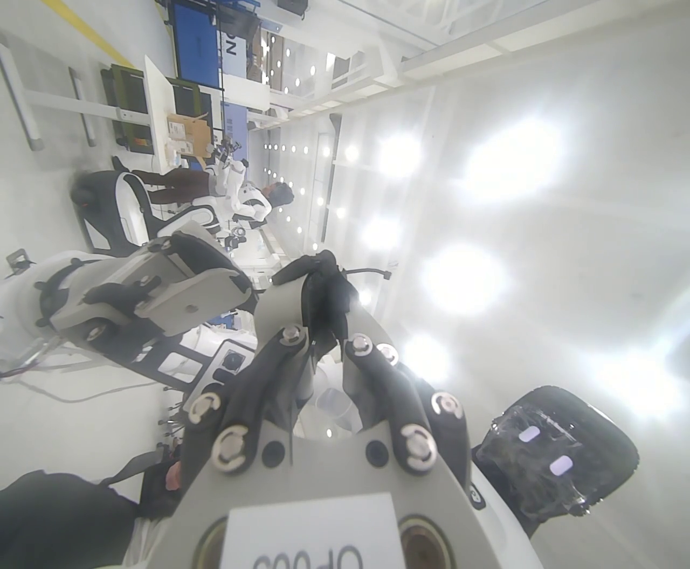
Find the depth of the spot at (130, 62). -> I'd say 265.4 centimeters.
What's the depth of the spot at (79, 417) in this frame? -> 152.3 centimeters, roughly.
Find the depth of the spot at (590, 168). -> Its depth is about 312.1 centimeters.
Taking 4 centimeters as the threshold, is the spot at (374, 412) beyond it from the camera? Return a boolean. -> true
